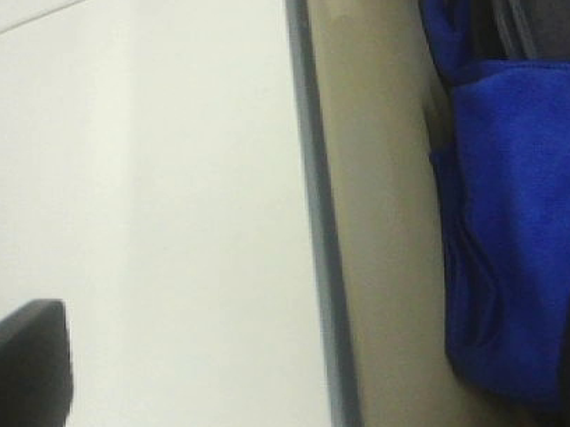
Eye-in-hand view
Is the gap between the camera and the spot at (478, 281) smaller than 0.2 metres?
No.
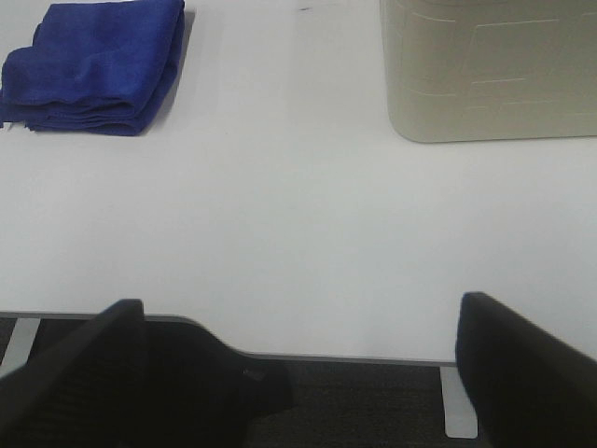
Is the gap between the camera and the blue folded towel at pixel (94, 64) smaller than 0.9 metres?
Yes.
